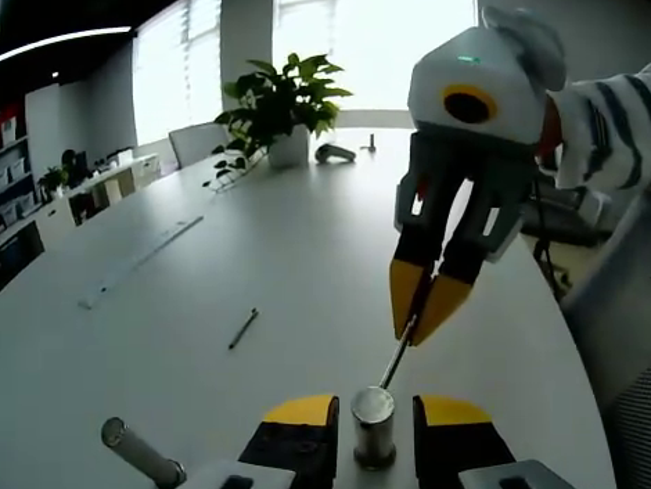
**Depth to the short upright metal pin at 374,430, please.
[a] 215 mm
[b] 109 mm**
[b] 109 mm

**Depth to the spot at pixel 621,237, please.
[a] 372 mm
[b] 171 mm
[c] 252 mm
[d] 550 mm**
[b] 171 mm

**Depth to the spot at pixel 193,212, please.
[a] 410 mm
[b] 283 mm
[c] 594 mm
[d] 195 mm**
[c] 594 mm

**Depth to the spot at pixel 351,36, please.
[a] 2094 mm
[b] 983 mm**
[a] 2094 mm

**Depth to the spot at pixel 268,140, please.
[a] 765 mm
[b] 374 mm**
[a] 765 mm

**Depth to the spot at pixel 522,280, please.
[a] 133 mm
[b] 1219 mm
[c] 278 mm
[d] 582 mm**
[c] 278 mm

